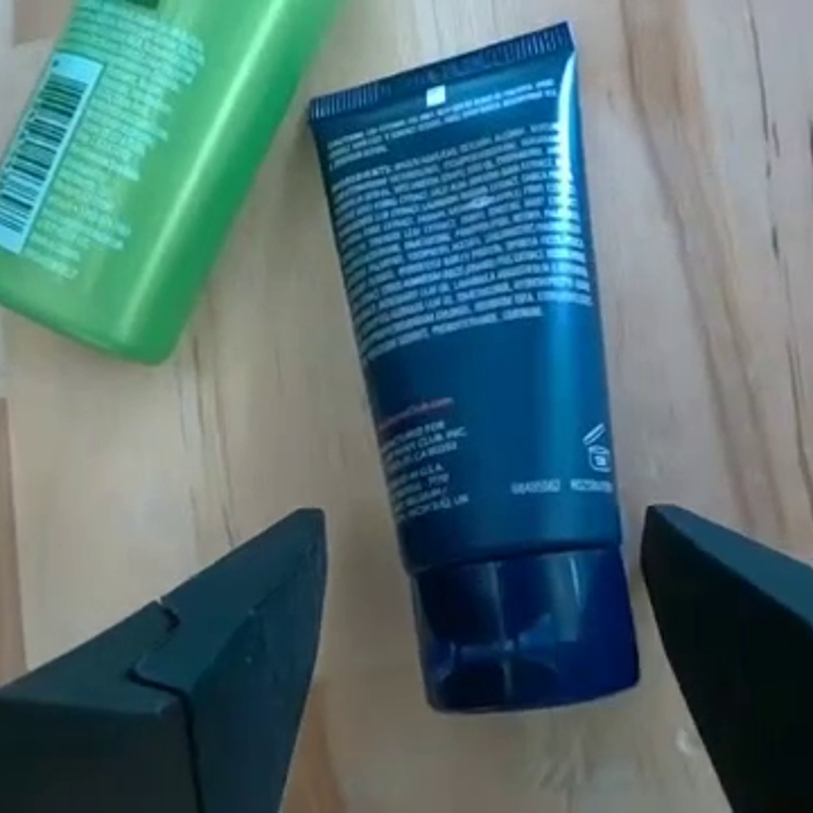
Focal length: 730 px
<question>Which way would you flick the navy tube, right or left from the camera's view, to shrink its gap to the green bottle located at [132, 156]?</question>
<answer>left</answer>
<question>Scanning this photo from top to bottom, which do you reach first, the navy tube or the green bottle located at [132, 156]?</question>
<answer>the green bottle</answer>
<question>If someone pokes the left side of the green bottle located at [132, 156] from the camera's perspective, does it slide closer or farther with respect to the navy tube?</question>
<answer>closer</answer>
